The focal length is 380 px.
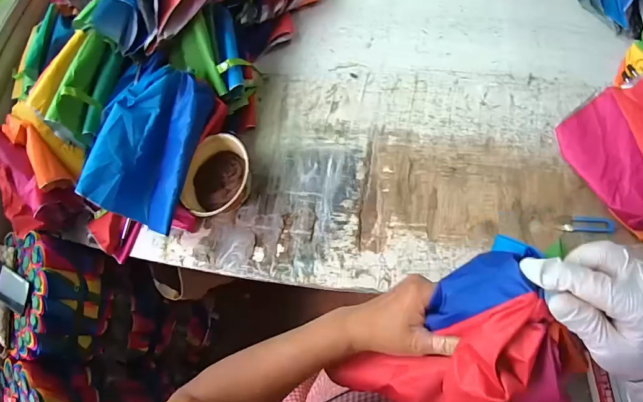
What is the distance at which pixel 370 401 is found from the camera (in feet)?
1.312

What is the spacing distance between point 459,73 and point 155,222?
61.5 centimetres

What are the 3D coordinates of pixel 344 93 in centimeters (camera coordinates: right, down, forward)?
(3.9, -20.2, 69.8)

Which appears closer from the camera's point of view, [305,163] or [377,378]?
[377,378]

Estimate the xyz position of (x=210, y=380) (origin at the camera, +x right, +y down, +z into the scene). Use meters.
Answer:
(-0.115, 0.170, 0.331)

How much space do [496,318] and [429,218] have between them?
1.258 feet

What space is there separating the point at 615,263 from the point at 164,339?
45.60 inches

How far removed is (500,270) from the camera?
0.766 feet

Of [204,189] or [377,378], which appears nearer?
[377,378]

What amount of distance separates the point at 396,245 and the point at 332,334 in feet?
0.944

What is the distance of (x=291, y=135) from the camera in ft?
2.291

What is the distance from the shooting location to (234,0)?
75.6cm

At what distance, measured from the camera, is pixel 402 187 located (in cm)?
62.1

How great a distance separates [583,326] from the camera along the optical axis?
18.3cm

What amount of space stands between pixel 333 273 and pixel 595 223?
450mm

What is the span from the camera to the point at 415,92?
2.171 ft

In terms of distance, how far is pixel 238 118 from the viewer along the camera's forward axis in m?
0.742

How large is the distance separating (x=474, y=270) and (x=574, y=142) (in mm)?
453

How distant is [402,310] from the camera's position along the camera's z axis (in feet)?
1.004

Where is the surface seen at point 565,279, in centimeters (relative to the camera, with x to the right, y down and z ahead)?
(14.2, 4.8, 18.8)
